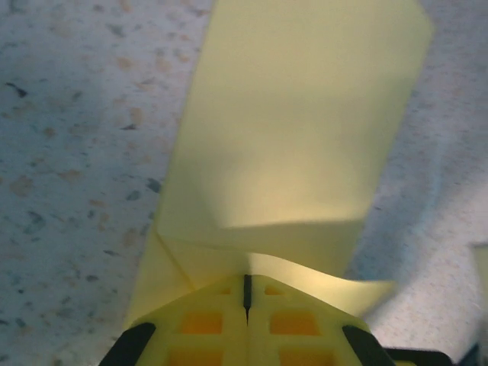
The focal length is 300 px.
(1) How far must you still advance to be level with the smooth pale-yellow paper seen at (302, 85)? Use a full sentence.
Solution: Only counting the approach direction, the smooth pale-yellow paper seen at (302, 85) is forward of the fingertip plane by 3.2 cm.
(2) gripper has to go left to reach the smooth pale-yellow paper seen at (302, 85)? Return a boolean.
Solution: false
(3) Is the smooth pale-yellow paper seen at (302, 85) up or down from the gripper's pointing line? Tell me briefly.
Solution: Shift up.
